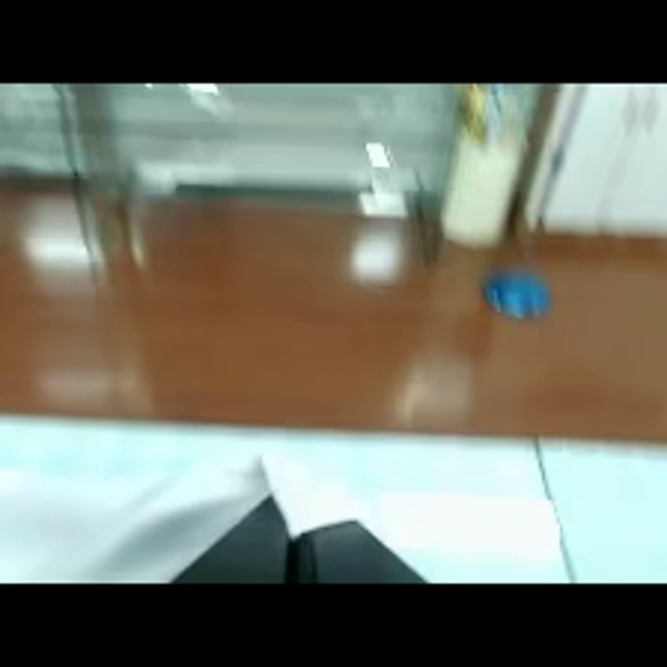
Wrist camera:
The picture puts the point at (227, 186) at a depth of 1.09m.
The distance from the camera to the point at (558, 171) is 1.00m.
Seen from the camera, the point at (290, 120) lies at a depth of 1.01m.
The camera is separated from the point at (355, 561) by 0.14m.
